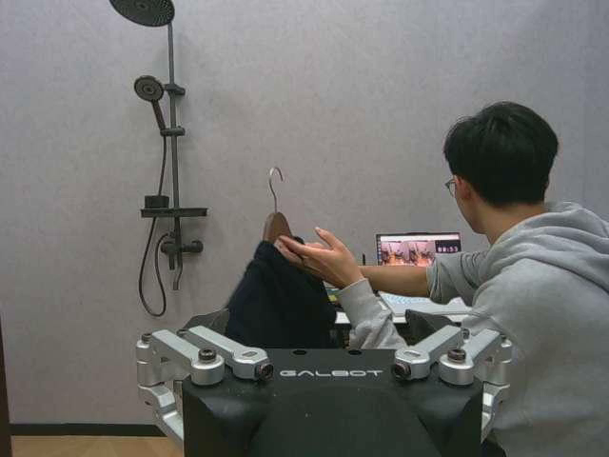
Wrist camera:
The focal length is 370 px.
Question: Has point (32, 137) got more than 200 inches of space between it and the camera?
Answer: no

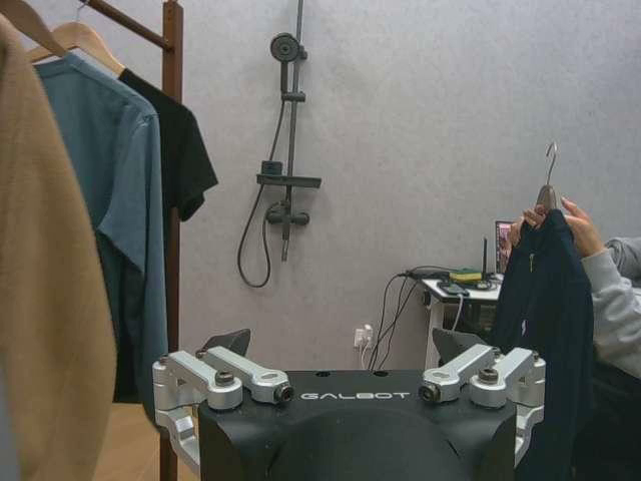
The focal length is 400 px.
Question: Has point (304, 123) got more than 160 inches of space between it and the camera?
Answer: no

